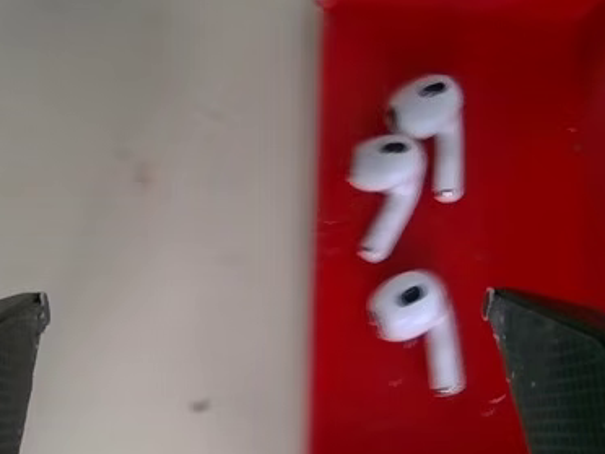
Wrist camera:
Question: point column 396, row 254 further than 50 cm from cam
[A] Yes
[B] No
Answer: B

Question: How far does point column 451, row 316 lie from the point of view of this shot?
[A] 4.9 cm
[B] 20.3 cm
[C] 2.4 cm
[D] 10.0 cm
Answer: B

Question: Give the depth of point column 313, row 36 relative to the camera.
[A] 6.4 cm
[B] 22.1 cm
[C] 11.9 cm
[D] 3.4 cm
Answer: B

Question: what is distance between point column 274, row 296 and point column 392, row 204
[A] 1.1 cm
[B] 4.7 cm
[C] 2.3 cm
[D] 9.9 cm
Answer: B

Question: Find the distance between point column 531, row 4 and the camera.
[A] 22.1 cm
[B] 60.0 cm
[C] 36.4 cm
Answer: A

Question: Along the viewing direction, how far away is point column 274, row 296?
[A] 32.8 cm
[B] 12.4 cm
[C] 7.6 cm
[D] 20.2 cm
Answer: D

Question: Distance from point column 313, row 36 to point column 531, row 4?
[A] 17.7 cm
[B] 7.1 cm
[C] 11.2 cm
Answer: B

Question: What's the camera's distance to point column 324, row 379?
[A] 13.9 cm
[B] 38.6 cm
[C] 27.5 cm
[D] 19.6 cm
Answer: D

